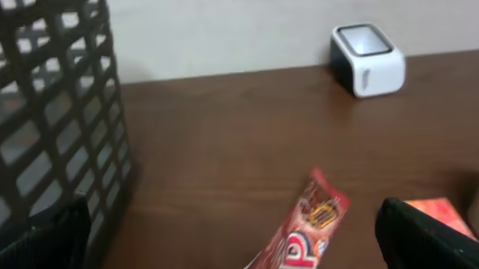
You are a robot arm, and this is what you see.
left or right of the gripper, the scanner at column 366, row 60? right
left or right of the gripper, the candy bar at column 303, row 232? right
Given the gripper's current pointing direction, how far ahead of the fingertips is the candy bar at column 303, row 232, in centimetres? 11.7
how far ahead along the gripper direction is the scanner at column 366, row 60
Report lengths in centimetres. 38.0
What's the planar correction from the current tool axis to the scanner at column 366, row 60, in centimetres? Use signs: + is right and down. (20.9, 7.0)
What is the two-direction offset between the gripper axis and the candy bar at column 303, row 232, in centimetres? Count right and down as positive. (6.4, 14.2)
